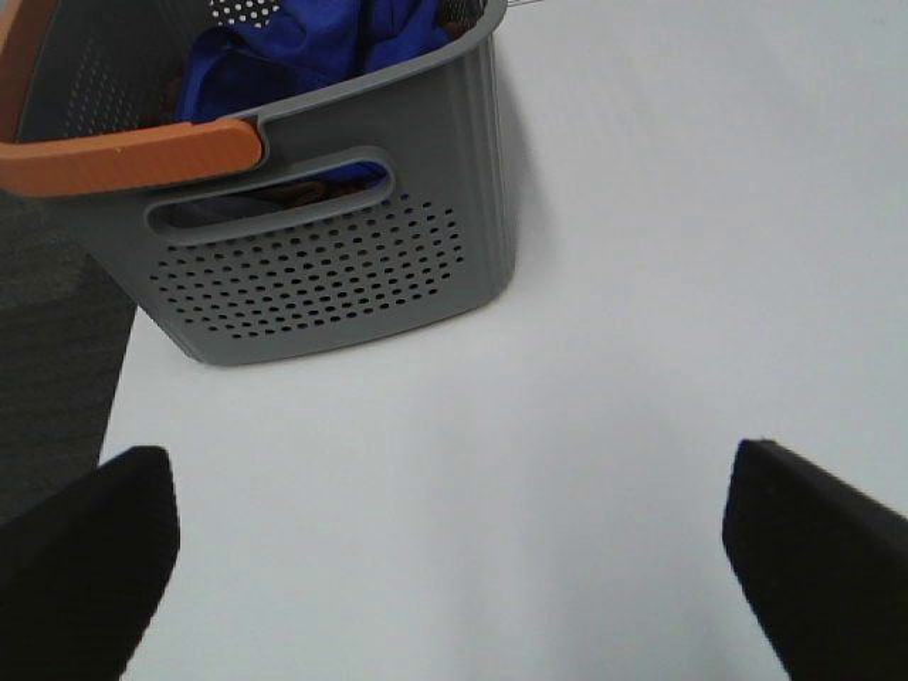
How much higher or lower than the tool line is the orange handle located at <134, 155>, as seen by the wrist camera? That's 27 mm up, gripper frame.
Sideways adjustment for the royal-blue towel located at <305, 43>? Maybe 97 mm to the left.
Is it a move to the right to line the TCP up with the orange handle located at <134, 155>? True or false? false
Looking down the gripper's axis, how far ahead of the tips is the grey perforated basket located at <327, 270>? Close to 270 mm.
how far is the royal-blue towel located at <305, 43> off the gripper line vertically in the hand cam Moving 72 mm up aligns it.
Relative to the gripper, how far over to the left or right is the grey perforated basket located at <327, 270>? Around 65 mm to the left.
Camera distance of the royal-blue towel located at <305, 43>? Roughly 497 mm from the viewpoint.
